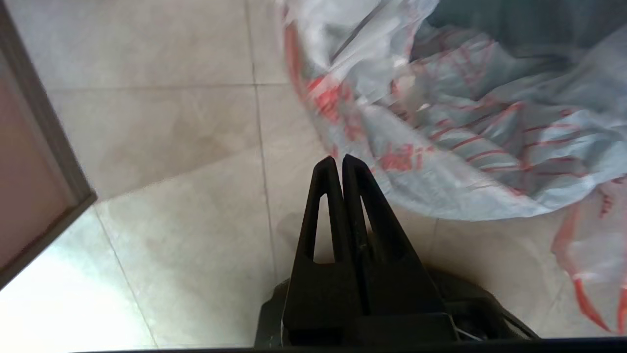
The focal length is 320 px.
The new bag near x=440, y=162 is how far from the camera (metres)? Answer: Looks like 0.227 m.
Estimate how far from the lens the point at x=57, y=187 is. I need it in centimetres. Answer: Roughly 48.6 cm.
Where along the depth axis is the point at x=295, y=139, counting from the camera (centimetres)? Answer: The point at x=295, y=139 sits about 50.0 cm away.
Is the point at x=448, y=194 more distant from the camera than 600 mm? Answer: nope
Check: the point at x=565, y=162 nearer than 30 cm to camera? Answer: yep
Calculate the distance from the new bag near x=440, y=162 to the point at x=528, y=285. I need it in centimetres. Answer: That's roughly 63.3 cm.
